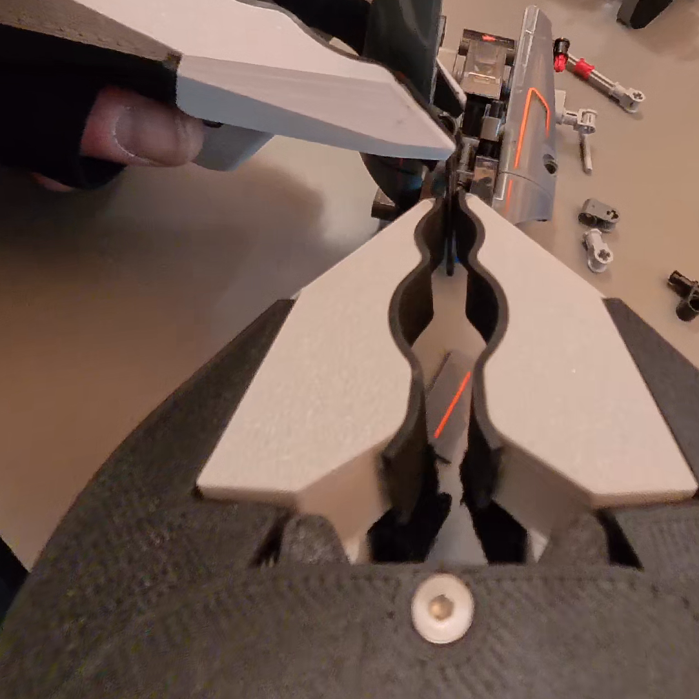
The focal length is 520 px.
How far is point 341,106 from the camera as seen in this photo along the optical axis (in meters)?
0.109

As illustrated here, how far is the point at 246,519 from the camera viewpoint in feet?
0.225

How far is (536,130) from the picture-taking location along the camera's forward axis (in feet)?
0.549

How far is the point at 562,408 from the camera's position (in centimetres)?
7.3

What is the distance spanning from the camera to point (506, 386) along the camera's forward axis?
7.7cm

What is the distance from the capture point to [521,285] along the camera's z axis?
93mm

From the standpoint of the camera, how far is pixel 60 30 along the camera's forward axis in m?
0.091

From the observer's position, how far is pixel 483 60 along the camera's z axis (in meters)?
0.173

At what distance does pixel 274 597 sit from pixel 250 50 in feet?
0.311

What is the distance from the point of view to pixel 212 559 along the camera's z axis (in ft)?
0.216

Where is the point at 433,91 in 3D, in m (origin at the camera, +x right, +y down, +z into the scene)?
(0.022, -0.066, 0.122)

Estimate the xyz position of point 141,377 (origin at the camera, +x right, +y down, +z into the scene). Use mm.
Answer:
(-60, 6, 178)

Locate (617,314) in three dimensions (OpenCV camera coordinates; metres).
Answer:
(0.047, -0.006, 0.084)

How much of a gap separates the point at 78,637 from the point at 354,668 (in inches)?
1.11
